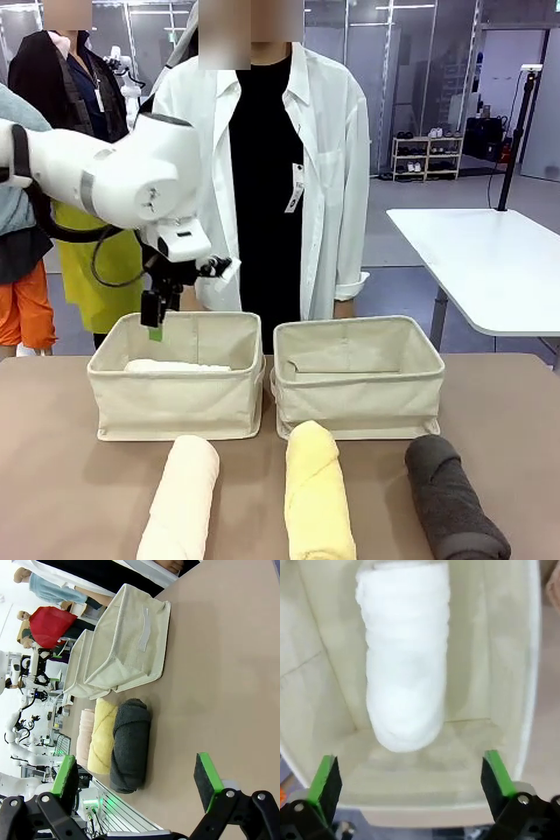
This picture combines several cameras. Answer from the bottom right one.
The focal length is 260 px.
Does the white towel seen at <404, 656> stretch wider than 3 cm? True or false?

True.

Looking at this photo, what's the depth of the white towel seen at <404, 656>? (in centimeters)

22

